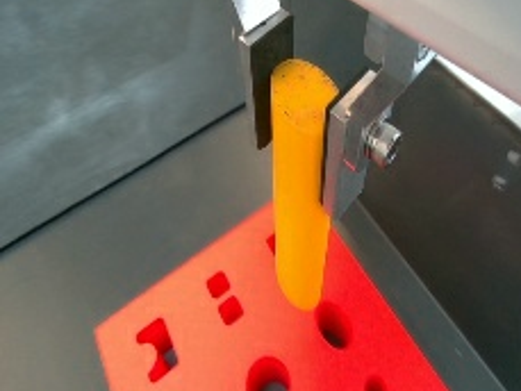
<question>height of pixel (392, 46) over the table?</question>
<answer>About 28 cm.</answer>
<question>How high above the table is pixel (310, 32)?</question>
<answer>About 9 cm.</answer>
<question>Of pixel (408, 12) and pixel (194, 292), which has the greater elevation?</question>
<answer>Pixel (408, 12).</answer>
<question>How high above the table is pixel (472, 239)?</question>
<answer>About 6 cm.</answer>
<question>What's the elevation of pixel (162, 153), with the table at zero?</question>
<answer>About 0 cm.</answer>
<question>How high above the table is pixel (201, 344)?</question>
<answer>About 5 cm.</answer>
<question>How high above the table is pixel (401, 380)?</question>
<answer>About 5 cm.</answer>
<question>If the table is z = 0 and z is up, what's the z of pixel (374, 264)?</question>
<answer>About 0 cm.</answer>
